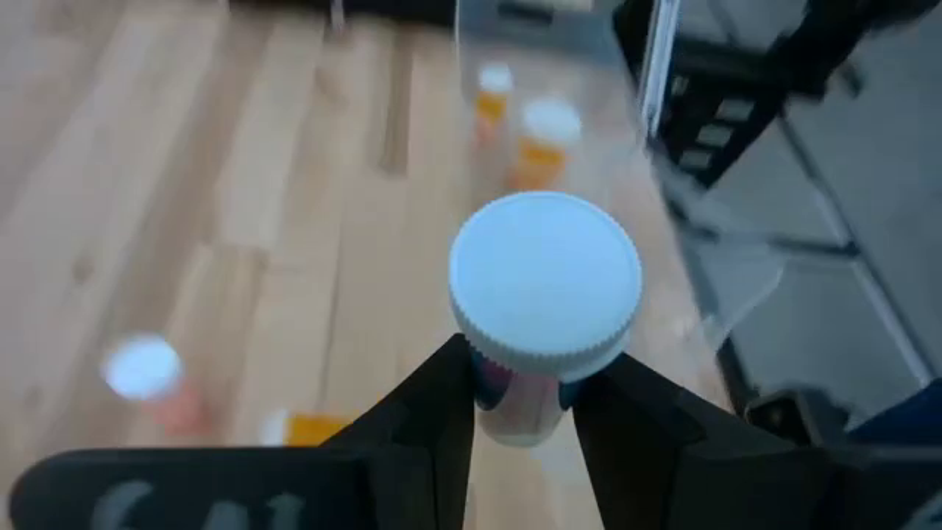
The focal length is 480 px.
### How far from the camera would you say the white cap at pixel (545,280) is? Roughly is fine.
approximately 6 cm

